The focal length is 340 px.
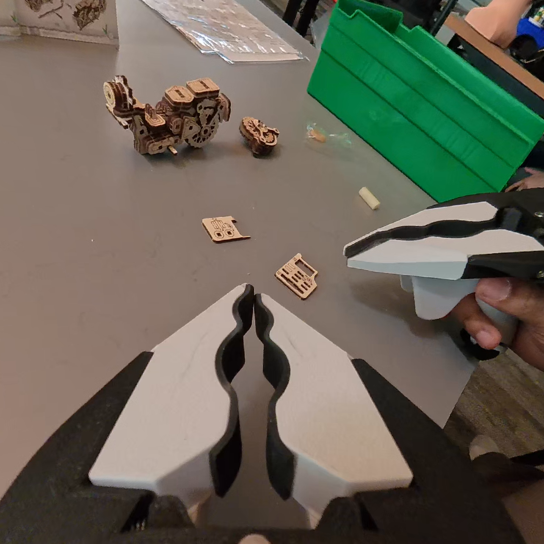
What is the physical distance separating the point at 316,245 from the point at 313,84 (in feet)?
1.035

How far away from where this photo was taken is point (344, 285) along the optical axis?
0.907ft

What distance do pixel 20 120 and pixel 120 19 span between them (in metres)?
0.242

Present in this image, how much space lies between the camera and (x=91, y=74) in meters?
0.323

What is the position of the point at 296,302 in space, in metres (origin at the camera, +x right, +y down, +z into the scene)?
(0.017, 0.025, 0.241)

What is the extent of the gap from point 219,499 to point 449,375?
0.201 meters

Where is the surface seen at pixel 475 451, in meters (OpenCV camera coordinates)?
(0.729, 0.655, 1.159)

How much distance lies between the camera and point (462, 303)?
0.257m

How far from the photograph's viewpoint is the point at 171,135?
0.279 meters

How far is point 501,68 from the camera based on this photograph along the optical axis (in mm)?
1436

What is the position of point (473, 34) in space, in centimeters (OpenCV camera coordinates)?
(71.6, -82.2, 140.9)

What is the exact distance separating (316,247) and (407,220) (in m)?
0.082

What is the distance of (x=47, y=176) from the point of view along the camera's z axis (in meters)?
0.223

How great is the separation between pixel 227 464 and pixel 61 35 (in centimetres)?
41.1

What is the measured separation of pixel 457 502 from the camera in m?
0.056

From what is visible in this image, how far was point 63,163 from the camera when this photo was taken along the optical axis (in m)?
0.237

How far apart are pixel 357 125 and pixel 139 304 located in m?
0.416

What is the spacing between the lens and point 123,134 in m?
0.286
